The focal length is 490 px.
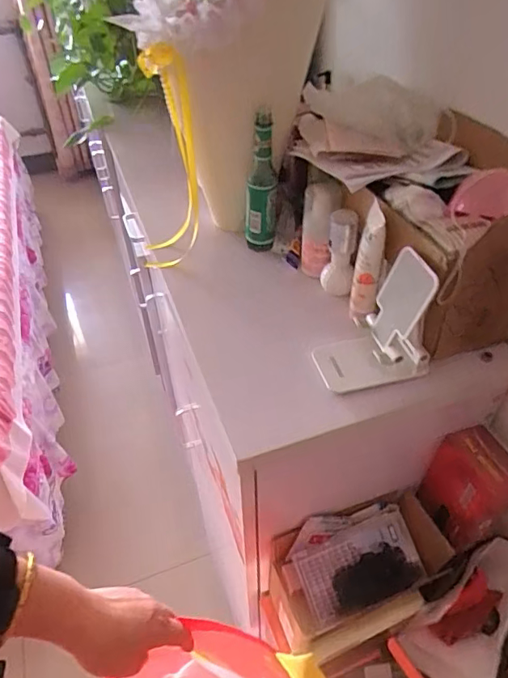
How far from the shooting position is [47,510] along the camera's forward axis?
1042mm

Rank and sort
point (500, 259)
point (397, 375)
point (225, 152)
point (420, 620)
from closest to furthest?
point (500, 259) → point (397, 375) → point (420, 620) → point (225, 152)

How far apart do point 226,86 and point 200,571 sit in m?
1.11

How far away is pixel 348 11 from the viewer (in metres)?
0.71

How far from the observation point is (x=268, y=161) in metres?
0.60

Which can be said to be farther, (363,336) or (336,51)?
(336,51)

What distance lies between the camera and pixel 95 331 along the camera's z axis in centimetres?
203.3

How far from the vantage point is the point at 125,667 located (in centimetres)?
41.0

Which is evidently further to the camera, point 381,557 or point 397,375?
point 381,557

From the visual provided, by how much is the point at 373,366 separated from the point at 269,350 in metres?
0.30

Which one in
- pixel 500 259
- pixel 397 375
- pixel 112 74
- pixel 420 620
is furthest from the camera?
pixel 112 74

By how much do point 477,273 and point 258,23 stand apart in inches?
15.90

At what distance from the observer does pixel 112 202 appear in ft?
5.17

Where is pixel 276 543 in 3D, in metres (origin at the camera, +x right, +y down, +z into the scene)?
(0.026, 0.241, 0.573)

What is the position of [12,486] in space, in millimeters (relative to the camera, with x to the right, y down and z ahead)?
(-464, 284, 933)

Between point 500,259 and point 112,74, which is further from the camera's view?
point 112,74

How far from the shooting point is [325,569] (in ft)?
1.84

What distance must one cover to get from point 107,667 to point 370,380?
34.0 cm

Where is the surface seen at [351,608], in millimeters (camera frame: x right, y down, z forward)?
(108, 300, 539)

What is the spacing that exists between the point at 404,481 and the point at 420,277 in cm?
28.9

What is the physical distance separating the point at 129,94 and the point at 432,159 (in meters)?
1.05

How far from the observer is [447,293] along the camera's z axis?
441 mm

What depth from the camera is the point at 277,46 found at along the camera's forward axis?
66.4 centimetres
